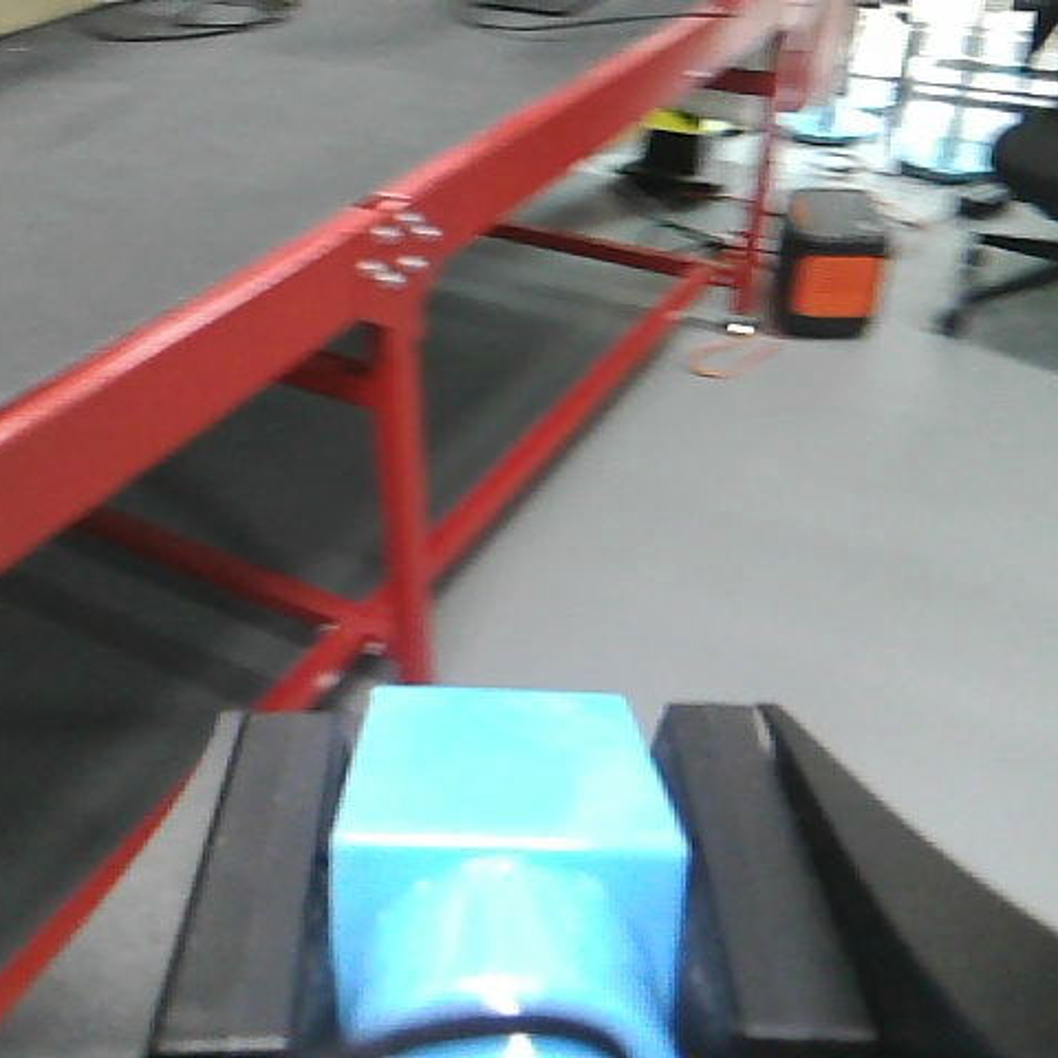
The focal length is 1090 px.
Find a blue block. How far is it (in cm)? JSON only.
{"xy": [508, 847], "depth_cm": 9.4}
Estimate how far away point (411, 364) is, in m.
1.195
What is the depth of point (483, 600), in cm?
176.4
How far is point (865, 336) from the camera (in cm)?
245.2
